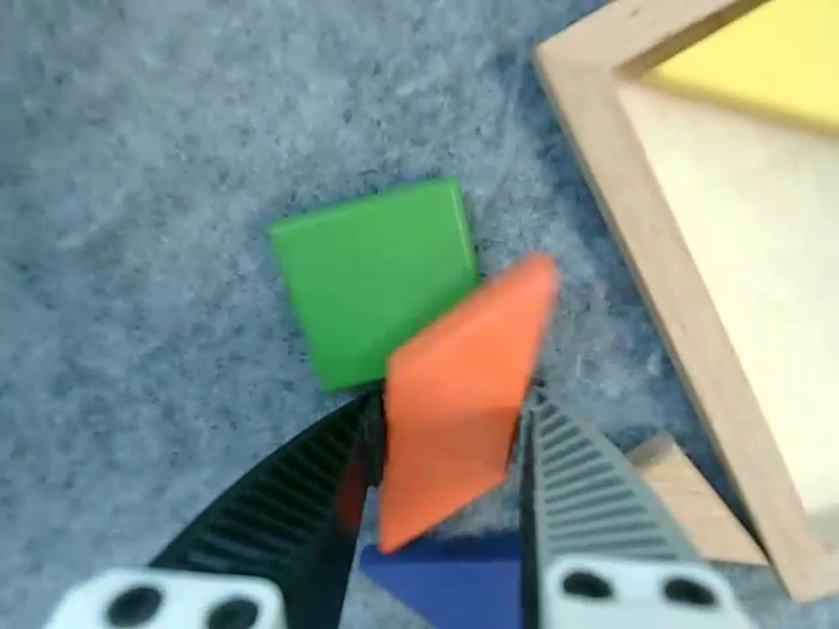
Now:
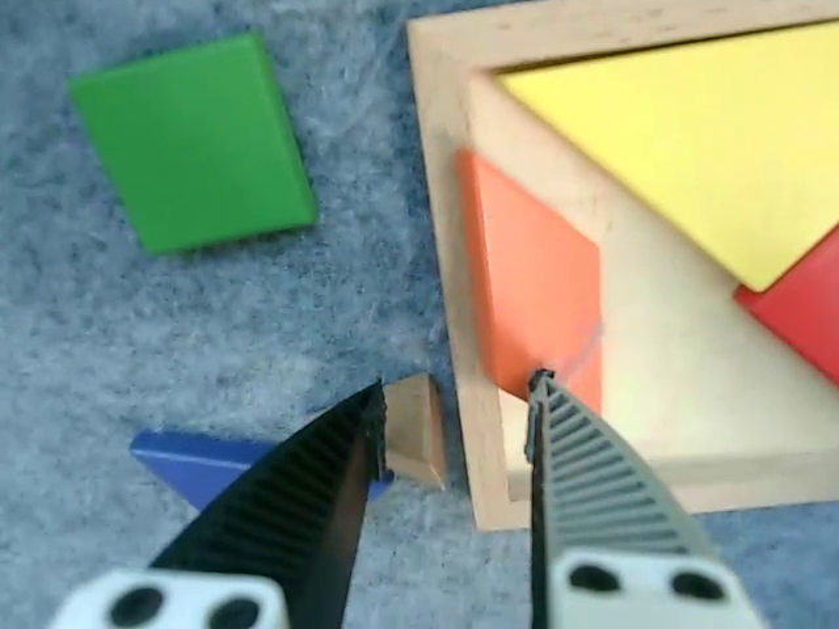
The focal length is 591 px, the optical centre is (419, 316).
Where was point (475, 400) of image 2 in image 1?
[735, 432]
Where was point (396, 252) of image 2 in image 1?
[585, 292]
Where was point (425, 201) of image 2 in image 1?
[600, 227]
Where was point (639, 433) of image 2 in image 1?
out of view
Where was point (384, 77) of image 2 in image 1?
[521, 119]
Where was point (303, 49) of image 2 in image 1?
[436, 123]
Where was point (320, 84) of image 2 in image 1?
[460, 149]
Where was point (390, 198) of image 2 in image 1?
[561, 238]
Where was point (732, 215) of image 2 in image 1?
out of view
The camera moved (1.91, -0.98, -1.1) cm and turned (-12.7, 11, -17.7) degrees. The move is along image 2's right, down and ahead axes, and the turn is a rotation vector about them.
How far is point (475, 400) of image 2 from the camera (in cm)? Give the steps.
Match in image 1: (735, 432)
Lens distortion: small
With the camera's turn undone = (735, 432) rotated by (12.7, -11, 17.7) degrees = (570, 362)
Disparity in x = 570 − 475 = 95 px
Pixels from centre = 570 − 419 = 151 px
Depth = (focal length × move right − pixels from centre × move ahead) / disparity = (591 × 1.91 − 151 × (-1.1)) / 95 = (1128.81 − (-166.1)) / 95 = 1294.91 / 95 = 13.6 cm
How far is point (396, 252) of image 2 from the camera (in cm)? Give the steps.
Match in image 1: (585, 292)
Lens distortion: small
With the camera's turn undone = (585, 292) rotated by (12.7, -11, 17.7) degrees = (491, 197)
Disparity in x = 491 − 396 = 95 px
Pixels from centre = 491 − 419 = 72 px
Depth = (focal length × move right − pixels from centre × move ahead) / disparity = (591 × 1.91 − 72 × (-1.1)) / 95 = (1128.81 − (-79.2)) / 95 = 1208.01 / 95 = 12.7 cm
